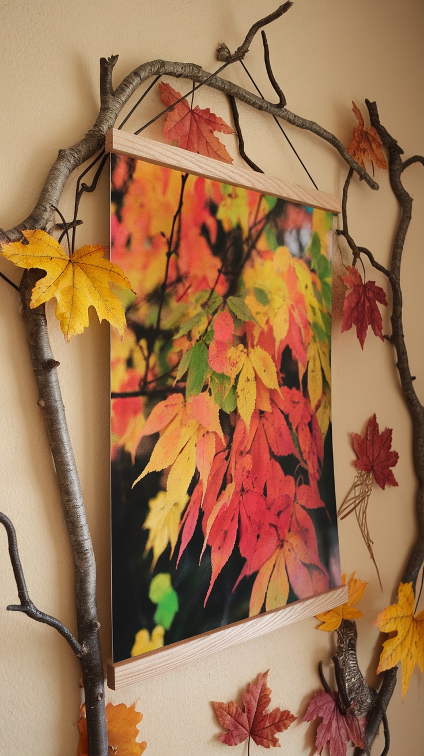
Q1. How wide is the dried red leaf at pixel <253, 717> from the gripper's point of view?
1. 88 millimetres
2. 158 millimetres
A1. 1

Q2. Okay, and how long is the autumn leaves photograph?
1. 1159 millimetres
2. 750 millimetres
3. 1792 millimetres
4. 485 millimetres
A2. 4

